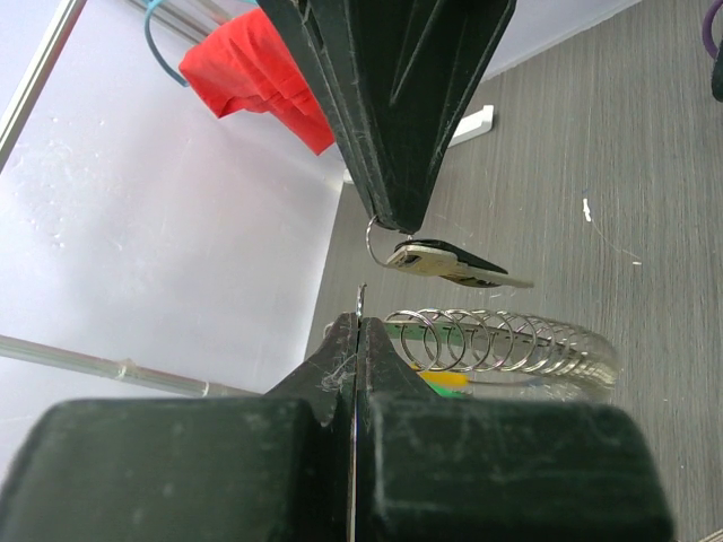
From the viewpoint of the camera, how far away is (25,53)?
61.8cm

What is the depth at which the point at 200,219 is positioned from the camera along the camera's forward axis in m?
0.810

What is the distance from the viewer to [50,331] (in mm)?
654

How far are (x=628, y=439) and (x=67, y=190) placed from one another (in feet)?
2.696

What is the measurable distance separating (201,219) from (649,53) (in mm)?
716

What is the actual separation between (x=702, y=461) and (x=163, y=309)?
0.740 meters

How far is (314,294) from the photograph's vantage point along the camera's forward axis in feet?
3.047

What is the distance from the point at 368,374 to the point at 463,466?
0.201 feet

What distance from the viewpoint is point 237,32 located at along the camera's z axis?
52.3 centimetres

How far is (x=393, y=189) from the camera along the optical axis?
5.09 inches

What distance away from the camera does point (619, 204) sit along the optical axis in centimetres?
48.6

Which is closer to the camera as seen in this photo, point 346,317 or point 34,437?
point 34,437

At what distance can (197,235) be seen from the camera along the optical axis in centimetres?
80.3

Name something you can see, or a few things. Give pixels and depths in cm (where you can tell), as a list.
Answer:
- keyring (427, 261)
- key (452, 262): 14.9 cm

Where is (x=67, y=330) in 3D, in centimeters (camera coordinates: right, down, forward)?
(-44.8, 8.7, 66.7)

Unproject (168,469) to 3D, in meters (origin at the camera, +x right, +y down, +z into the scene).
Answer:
(-0.014, 0.014, 0.032)

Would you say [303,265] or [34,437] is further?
[303,265]

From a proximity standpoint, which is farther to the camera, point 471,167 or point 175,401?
point 471,167
